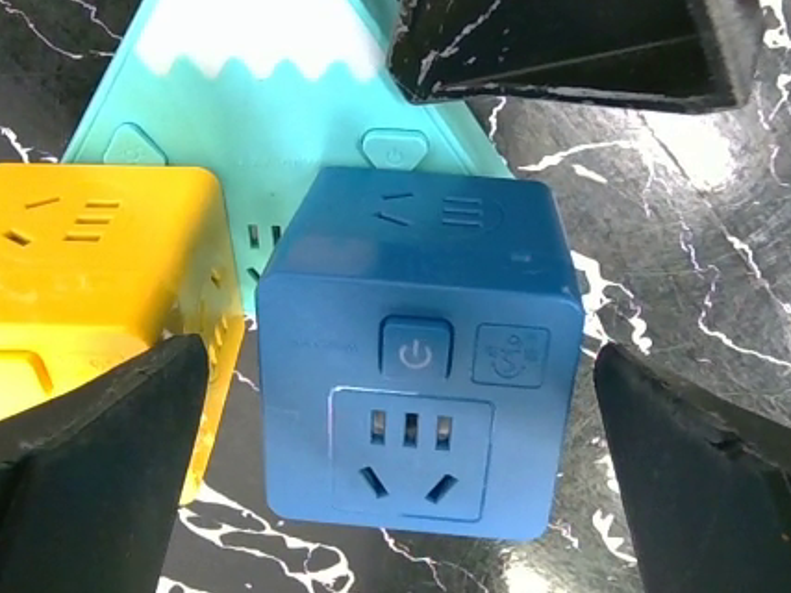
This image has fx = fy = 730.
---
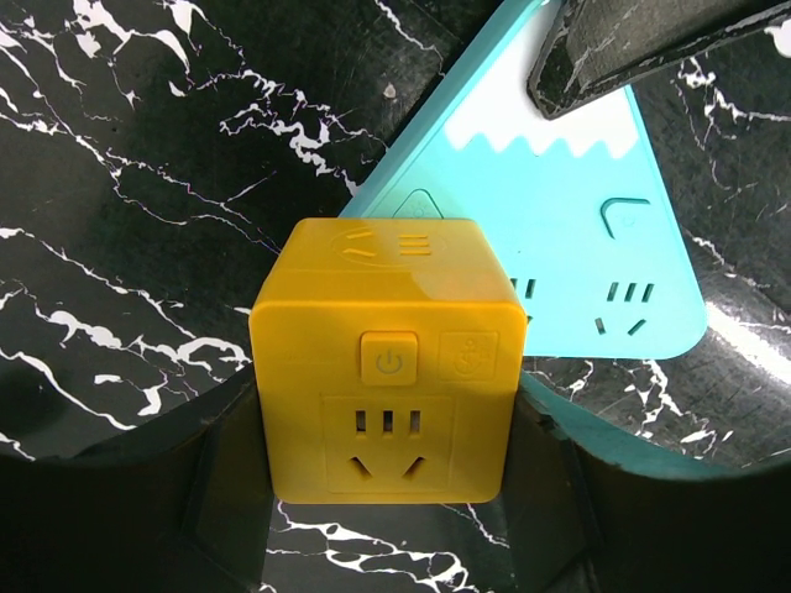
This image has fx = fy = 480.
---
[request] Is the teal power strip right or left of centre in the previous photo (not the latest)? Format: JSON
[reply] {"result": "left"}
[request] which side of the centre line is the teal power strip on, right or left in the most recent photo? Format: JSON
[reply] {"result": "right"}
